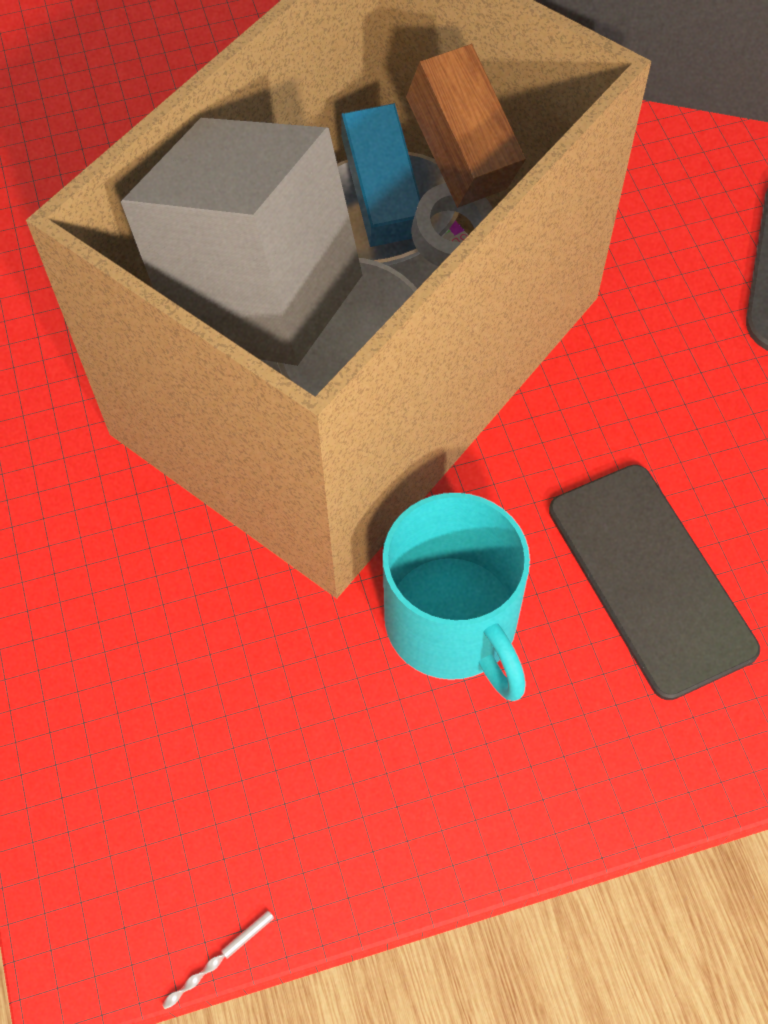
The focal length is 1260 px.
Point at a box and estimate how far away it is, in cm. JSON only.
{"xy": [249, 233], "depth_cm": 64.7}
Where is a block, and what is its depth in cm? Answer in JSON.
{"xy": [464, 125], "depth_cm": 73.9}
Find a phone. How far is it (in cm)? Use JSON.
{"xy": [654, 582], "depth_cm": 80.0}
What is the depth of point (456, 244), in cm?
77.1
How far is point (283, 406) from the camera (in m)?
0.630
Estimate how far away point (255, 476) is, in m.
0.734
